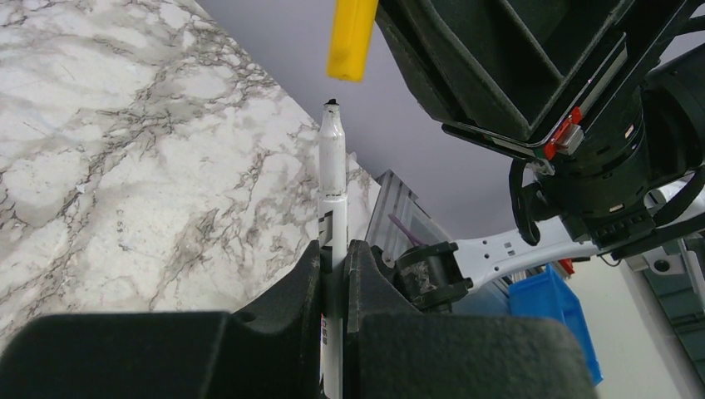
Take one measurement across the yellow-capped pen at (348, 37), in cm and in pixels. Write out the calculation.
Real size ~ 1.0 cm
Edges: (332, 34), (369, 41)
Size in pixels = sqrt((369 - 332)**2 + (41 - 34)**2) = 38 px
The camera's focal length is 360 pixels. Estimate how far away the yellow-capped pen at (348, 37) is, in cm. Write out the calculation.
Depth = focal length * real size / size in pixels = 360 * 1.0 / 38 = 9.5 cm
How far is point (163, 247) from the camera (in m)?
0.351
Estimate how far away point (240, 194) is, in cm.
45.1
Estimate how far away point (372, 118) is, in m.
0.678
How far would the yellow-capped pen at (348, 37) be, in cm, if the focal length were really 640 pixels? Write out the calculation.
Depth = focal length * real size / size in pixels = 640 * 1.0 / 38 = 16.8 cm
